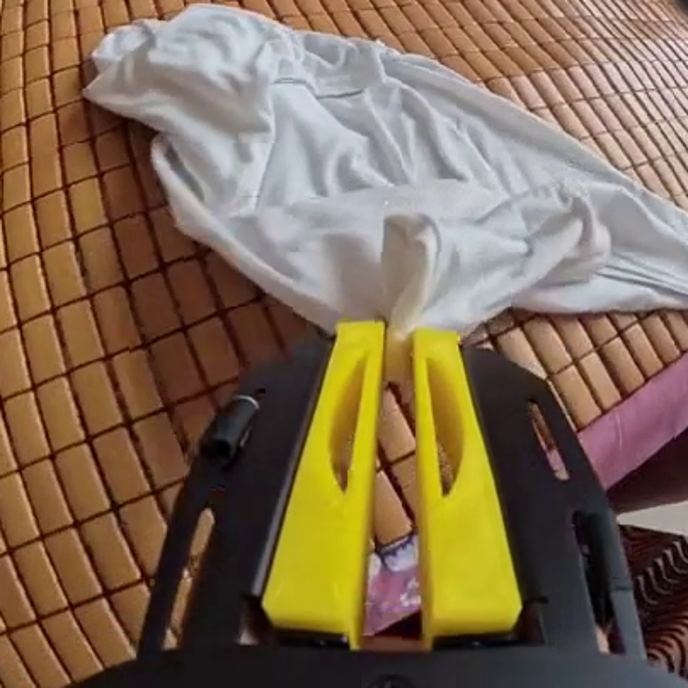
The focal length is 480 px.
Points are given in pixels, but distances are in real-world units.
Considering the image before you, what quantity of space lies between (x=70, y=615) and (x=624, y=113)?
0.543m

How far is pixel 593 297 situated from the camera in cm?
27.6

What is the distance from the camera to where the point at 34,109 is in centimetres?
27.7

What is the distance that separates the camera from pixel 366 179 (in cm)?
27.7

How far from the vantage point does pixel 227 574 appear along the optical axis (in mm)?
67

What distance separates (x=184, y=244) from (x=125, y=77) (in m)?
0.114

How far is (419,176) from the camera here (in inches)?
11.10

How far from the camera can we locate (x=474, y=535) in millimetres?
70

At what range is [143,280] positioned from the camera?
0.839 ft

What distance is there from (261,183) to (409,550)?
213mm

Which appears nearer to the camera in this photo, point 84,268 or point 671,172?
point 84,268

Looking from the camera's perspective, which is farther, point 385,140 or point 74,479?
point 385,140

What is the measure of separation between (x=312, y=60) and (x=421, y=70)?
76 millimetres

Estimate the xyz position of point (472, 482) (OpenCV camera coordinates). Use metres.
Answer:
(0.022, 0.024, 0.078)

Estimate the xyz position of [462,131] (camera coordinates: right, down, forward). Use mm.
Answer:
(77, -142, 293)

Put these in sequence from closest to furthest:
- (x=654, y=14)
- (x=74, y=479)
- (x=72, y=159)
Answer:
(x=74, y=479)
(x=72, y=159)
(x=654, y=14)

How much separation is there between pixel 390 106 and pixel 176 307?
18.6 centimetres

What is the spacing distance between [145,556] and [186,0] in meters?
0.397

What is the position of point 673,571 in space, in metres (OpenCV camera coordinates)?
(0.253, 0.185, 0.296)

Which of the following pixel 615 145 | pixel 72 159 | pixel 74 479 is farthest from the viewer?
pixel 615 145

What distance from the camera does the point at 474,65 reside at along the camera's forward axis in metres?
0.340

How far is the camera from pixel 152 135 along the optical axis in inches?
11.06
